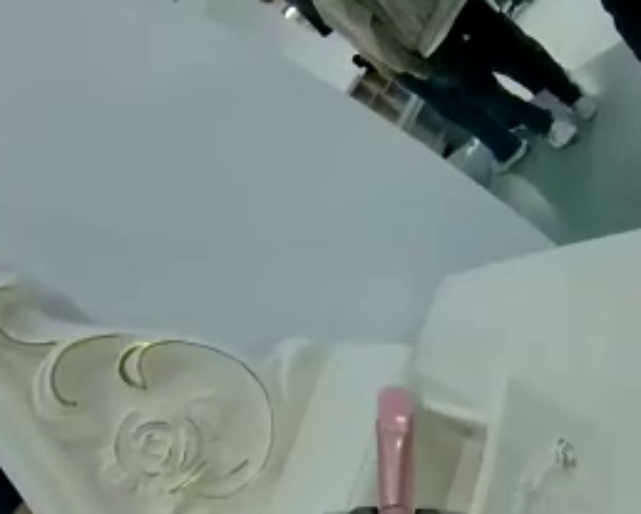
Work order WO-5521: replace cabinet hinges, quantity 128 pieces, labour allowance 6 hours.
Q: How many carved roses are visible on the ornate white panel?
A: One carved rose.
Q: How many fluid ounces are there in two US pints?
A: There are 32 US fluid ounces in two US pints.
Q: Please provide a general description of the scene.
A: The view is tilted and shows pale, white furniture-like surfaces, including an ornate panel with raised floral decoration and gold-toned lines. A slender object stands upright near the bottom edge. In the background, the lower bodies of people in dark trousers and light shoes can be seen on a smooth floor.
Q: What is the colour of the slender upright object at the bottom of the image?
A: Pink.
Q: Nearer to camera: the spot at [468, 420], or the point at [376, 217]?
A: the spot at [468, 420]
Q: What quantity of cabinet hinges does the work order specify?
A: The work order specifies 128 pieces.
